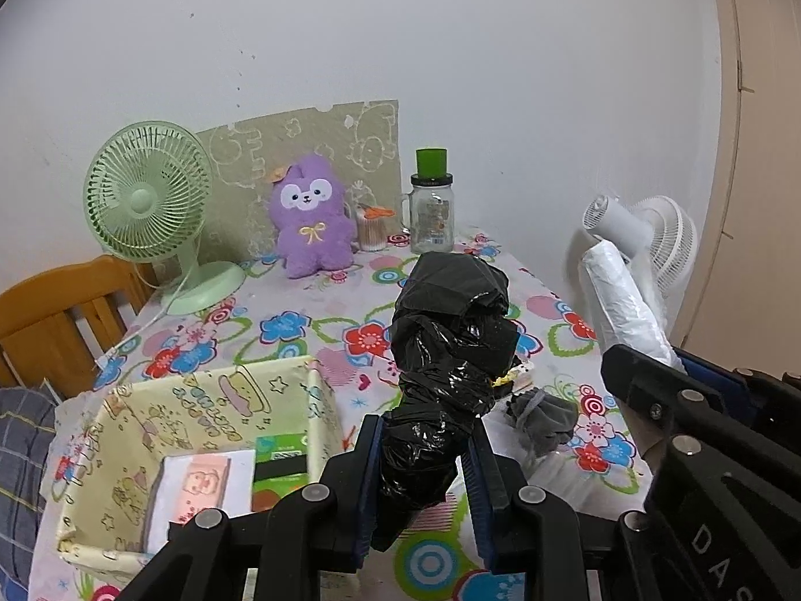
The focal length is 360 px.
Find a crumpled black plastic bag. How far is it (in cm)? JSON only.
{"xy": [450, 347], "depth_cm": 10.8}
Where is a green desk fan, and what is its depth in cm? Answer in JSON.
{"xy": [146, 202], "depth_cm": 35.0}
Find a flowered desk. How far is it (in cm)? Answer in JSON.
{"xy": [299, 330], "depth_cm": 44.5}
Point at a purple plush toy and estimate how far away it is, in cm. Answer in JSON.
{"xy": [311, 220], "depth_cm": 54.6}
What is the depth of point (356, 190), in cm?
65.3
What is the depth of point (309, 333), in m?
0.436
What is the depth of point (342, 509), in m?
0.075
